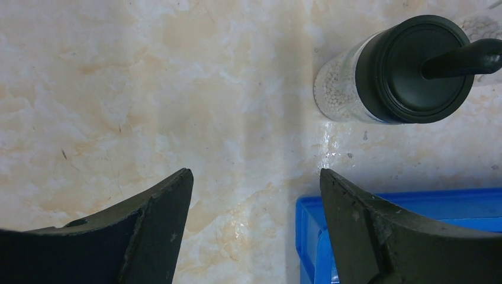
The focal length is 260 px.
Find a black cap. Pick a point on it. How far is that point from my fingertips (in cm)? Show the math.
Where the fingertips would meet: pixel (255, 175), depth: about 14.9 cm
Black cap: pixel (403, 97), depth: about 14.3 cm
Forward = object depth - fingertip depth = 14.3 - 14.9 = -0.6 cm
Right of the fingertips: about 8.4 cm
Down from the fingertips: about -4.4 cm
Distance = sqrt(forward^2 + right^2 + down^2) = sqrt((-0.6)^2 + 8.4^2 + (-4.4)^2) = 9.5 cm
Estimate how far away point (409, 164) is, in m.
0.27
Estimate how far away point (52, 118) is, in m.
0.23
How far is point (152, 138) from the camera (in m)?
0.24
